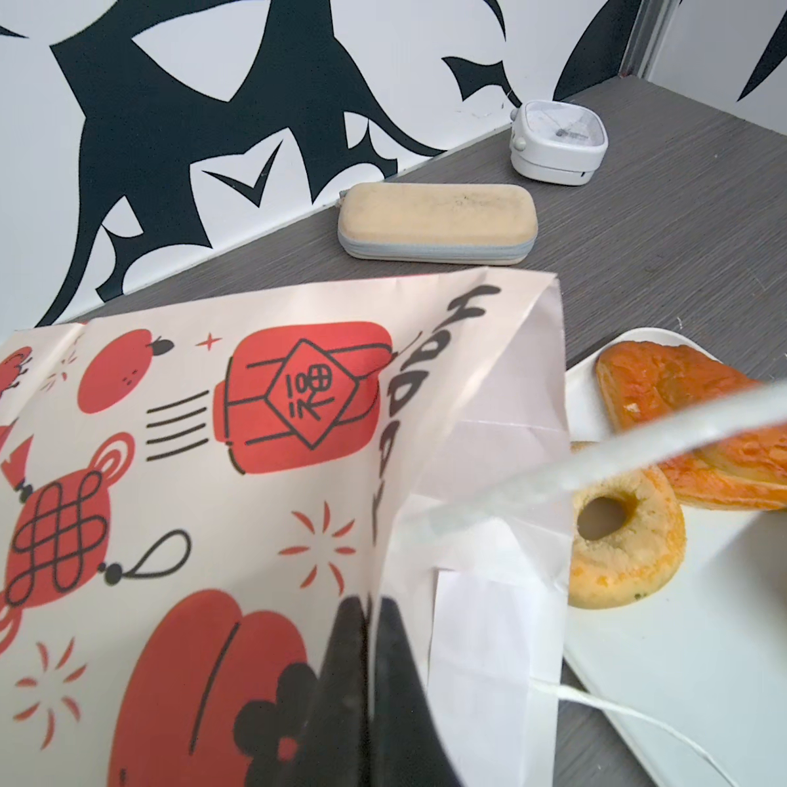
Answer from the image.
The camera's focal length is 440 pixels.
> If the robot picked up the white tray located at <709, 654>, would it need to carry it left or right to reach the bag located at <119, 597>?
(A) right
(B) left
B
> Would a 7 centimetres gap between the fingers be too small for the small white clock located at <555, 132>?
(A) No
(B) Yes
B
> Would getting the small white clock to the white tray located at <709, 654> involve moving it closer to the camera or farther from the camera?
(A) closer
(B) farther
A
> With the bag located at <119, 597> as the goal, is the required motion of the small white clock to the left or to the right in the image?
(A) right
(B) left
B
